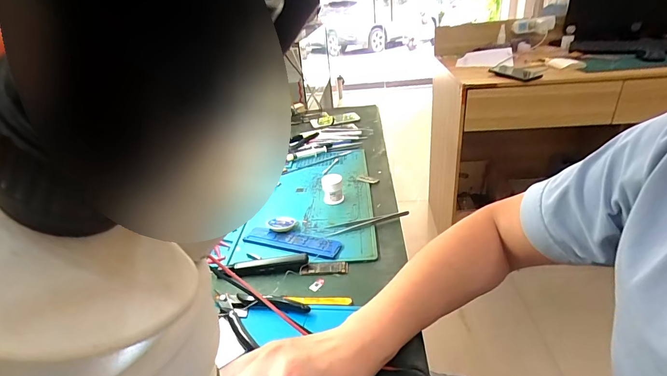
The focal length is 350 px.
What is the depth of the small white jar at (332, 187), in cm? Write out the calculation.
Edge pixels: (332, 173), (332, 205)
True size ≈ 5.5 cm
Apparent size = 205 - 173 = 32 px
Depth = focal length · true size / apparent size = 350 · 5.5 / 32 = 60.2 cm
